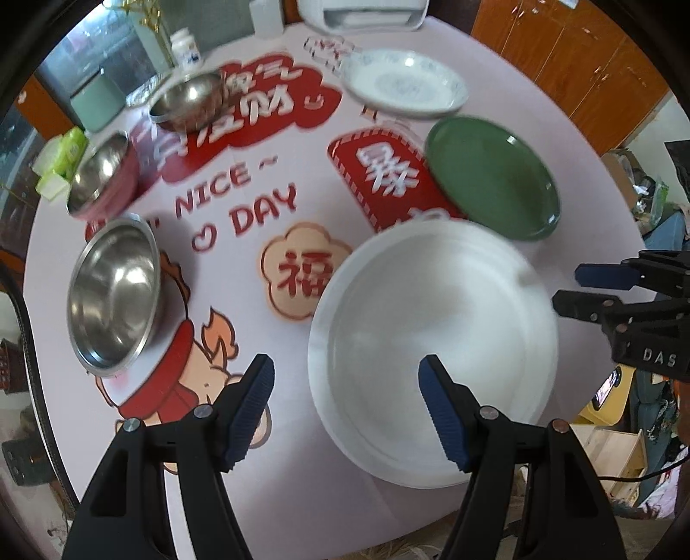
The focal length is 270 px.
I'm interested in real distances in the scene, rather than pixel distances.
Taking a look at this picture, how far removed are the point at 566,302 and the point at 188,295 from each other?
307mm

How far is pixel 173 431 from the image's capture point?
6.4cm

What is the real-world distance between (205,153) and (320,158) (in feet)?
0.487

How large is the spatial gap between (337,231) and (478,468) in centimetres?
21.2

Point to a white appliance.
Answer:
[362, 13]

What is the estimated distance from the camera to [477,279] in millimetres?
218

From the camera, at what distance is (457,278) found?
0.220 meters

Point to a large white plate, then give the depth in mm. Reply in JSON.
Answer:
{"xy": [436, 340], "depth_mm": 210}

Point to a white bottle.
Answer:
[186,47]

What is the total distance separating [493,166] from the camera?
24.5 cm

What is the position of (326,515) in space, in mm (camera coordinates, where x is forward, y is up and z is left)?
(173, -198, 15)

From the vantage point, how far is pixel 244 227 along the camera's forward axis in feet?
0.771

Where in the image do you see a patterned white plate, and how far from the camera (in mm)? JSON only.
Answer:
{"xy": [405, 82], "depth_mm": 284}

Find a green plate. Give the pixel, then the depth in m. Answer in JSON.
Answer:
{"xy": [492, 176], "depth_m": 0.242}

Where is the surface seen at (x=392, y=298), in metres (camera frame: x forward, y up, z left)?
(0.218, -0.005, -0.041)

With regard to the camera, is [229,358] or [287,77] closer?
[229,358]

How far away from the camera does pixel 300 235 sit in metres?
0.233

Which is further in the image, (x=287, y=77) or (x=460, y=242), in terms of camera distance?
(x=287, y=77)

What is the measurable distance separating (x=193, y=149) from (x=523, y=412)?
0.467 m

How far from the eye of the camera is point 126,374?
199 millimetres

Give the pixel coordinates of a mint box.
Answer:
(97, 101)

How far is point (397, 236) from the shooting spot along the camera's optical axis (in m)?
0.212

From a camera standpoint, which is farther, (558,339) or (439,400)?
(558,339)
